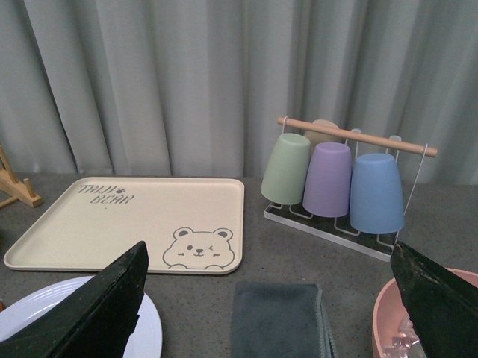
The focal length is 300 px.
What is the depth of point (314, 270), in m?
0.466
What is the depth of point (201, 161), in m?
0.699
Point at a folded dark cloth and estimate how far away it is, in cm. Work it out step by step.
Pixel: (276, 321)
Edges: (232, 319), (326, 319)
Size in the image = 326 - 232 = 94 px
Physical size ≈ 12.1 cm
Depth = focal length · physical size / size in the image = 300 · 12.1 / 94 = 38.6 cm
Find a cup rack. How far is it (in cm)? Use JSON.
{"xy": [328, 232], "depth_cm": 52.9}
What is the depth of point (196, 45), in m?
0.560
